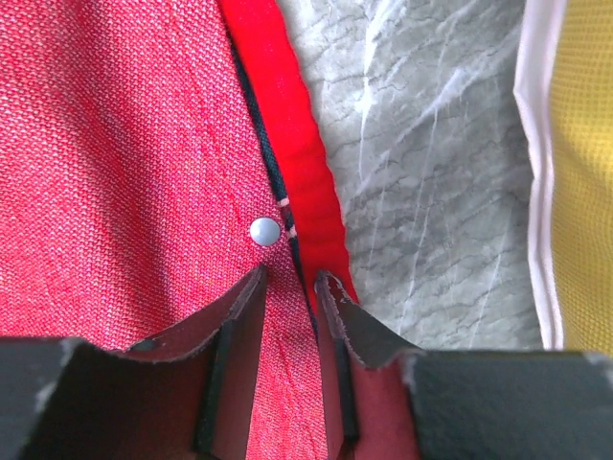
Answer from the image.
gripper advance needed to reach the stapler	Not found
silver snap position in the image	[263, 230]
